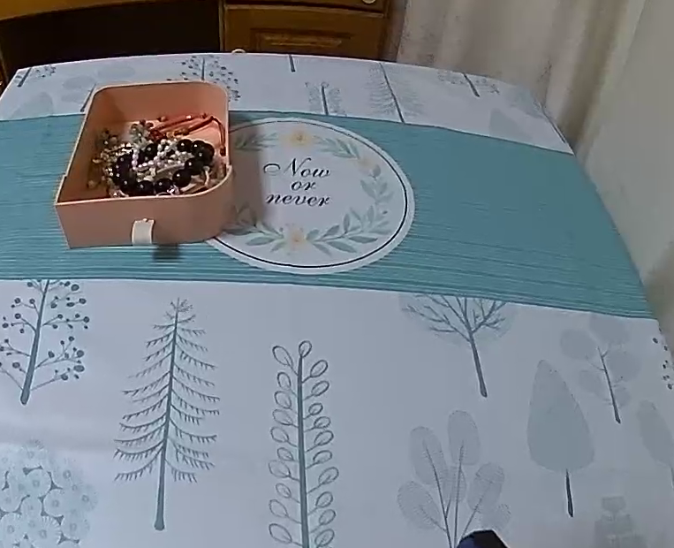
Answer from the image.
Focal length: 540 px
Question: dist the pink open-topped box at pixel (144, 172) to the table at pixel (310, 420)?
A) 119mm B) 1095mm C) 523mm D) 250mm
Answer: D)

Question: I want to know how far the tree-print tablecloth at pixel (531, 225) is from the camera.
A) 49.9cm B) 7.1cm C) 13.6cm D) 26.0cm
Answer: A)

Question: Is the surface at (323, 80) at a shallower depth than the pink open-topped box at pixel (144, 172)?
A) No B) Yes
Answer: A)

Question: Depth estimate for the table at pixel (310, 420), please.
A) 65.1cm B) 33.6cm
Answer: B)

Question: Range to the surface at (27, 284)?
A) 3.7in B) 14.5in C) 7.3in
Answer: B)

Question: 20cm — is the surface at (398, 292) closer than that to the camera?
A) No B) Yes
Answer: A)

